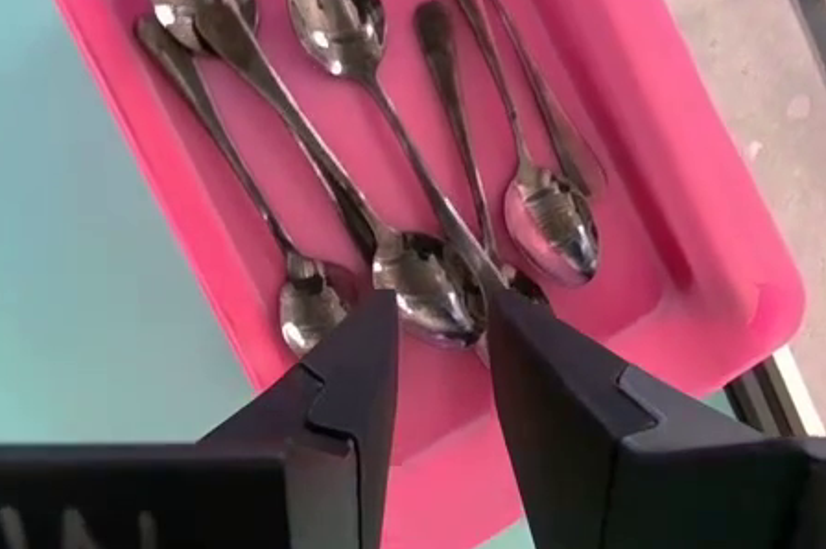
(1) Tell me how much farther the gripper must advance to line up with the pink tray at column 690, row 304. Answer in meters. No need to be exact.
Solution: 0.13 m from the fingertips.
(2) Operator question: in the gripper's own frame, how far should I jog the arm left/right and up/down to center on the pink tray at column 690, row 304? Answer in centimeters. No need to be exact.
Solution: Go 11 cm right and 7 cm down.
